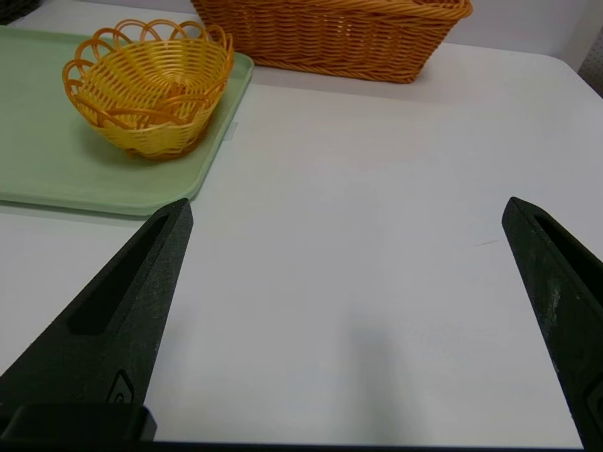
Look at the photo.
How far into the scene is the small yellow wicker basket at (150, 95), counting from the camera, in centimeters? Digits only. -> 35.0
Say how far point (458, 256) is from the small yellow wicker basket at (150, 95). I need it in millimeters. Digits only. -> 280
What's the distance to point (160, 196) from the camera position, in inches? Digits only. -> 10.8
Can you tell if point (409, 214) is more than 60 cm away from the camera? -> no
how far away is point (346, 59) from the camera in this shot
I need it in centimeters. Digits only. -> 42.5
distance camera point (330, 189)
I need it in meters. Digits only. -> 0.295
